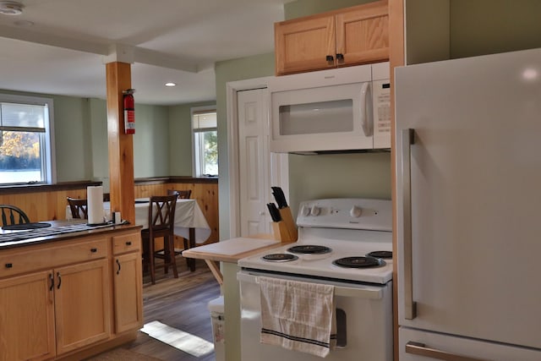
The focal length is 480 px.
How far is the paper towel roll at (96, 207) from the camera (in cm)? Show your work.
Edges: (95, 185), (96, 224)
Real span ~ 28.2 cm
Apparent span = sqrt((96 - 95)**2 + (224 - 185)**2) = 39 px
Distance from the camera = focal length * real span / apparent span = 480 * 28.2 / 39 = 347.1 cm
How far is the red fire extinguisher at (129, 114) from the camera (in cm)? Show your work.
Edges: (128, 89), (129, 134)
Real span ~ 35.1 cm
Apparent span = sqrt((129 - 128)**2 + (134 - 89)**2) = 45 px
Distance from the camera = focal length * real span / apparent span = 480 * 35.1 / 45 = 374.4 cm
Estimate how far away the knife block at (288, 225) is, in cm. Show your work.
Edges: (283, 207), (295, 241)
Real span ~ 21.0 cm
Apparent span = sqrt((295 - 283)**2 + (241 - 207)**2) = 36 px
Distance from the camera = focal length * real span / apparent span = 480 * 21.0 / 36 = 280.0 cm
